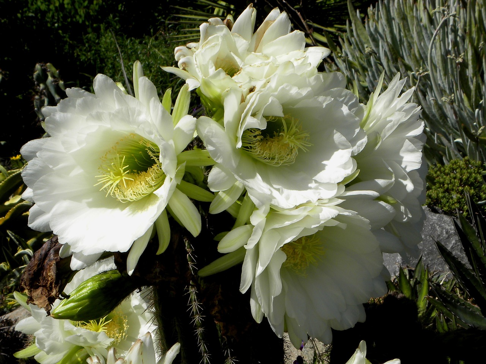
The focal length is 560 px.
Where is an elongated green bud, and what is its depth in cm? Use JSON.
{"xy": [95, 297], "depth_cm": 51.7}
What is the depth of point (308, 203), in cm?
49.3
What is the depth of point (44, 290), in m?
0.525
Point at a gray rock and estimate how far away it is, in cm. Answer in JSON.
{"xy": [428, 245], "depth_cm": 135.1}
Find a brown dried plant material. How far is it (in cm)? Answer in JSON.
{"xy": [44, 276], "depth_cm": 52.8}
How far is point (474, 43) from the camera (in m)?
1.401
